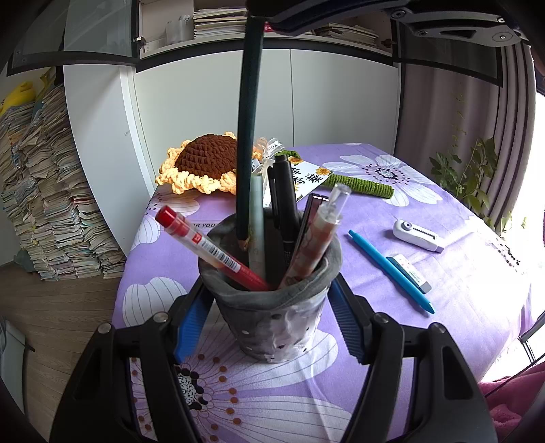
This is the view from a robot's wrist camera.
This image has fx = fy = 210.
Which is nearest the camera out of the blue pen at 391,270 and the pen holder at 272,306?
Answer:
The pen holder, it seems.
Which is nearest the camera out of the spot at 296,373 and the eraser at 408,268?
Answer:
The spot at 296,373, it seems.
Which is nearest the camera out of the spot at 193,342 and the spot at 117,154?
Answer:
The spot at 193,342, it seems.
